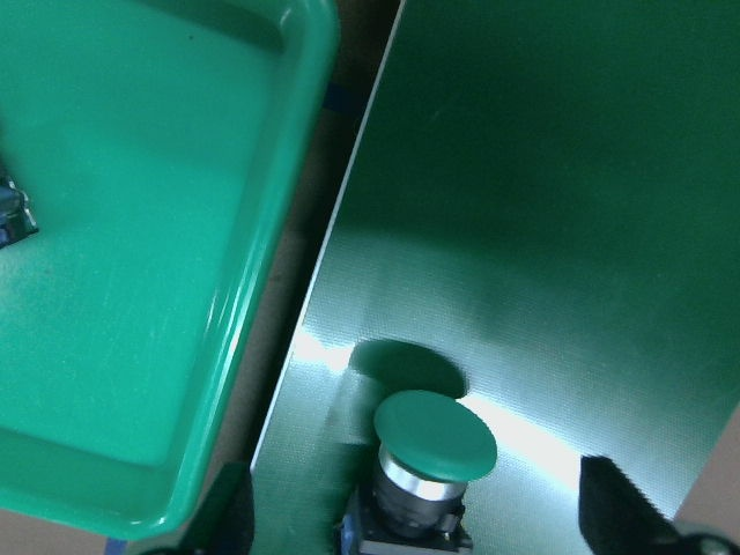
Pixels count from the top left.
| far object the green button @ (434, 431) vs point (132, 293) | point (132, 293) |
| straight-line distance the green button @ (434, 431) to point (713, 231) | 11.0cm |
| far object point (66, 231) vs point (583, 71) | point (66, 231) |
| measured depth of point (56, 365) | 24.1cm |
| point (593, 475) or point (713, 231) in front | point (593, 475) |
